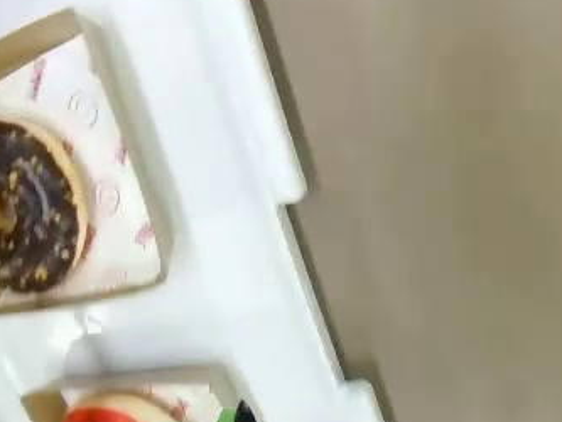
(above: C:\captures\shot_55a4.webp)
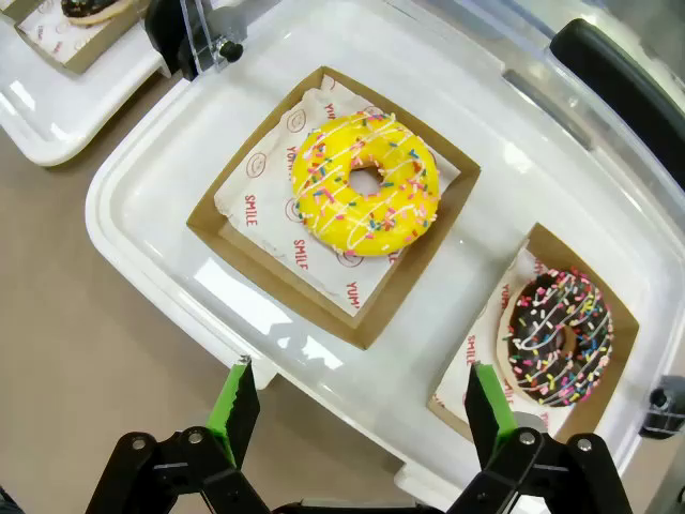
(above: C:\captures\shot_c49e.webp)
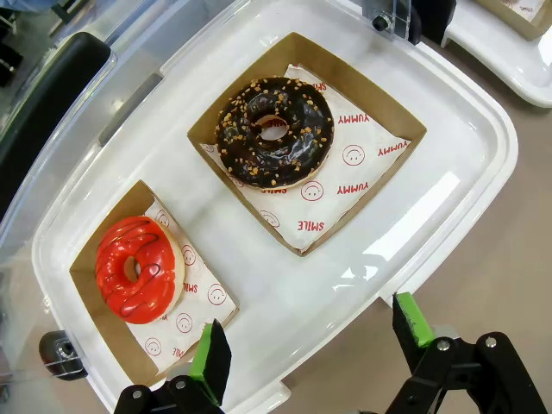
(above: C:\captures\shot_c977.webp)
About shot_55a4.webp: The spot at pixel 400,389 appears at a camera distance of 317 mm.
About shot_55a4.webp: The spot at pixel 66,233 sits 297 mm from the camera.
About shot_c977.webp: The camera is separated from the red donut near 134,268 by 251 mm.
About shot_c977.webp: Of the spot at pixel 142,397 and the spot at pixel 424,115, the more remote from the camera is the spot at pixel 424,115.
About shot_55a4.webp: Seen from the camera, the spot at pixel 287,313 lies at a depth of 300 mm.
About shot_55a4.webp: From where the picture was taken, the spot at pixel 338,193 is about 284 mm away.
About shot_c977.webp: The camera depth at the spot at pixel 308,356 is 224 mm.
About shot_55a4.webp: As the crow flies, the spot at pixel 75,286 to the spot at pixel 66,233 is 30 mm.
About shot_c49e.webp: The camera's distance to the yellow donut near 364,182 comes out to 249 mm.
